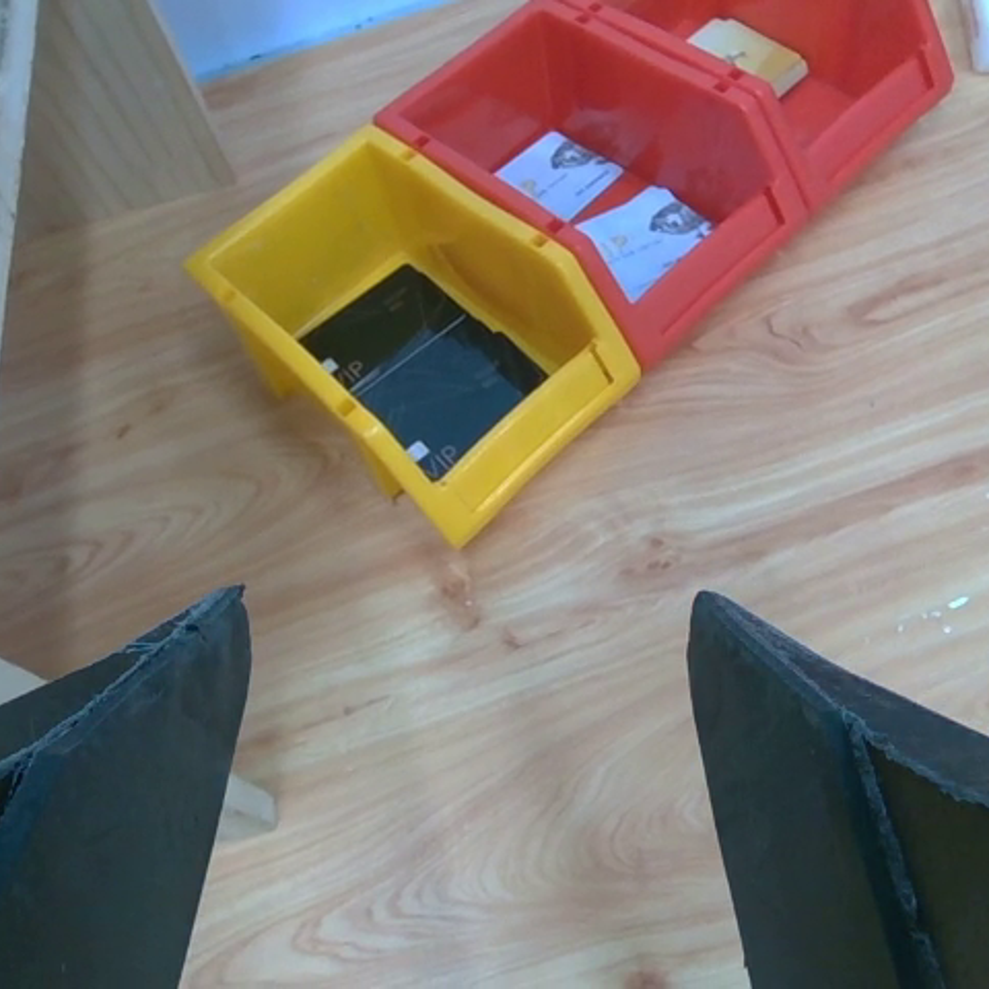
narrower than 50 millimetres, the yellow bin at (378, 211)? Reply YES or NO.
NO.

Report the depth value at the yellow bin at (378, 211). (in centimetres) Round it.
The depth is 46 centimetres.

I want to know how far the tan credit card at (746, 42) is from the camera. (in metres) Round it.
0.51 metres, roughly.

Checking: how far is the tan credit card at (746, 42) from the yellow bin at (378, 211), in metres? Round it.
0.24 metres or so.

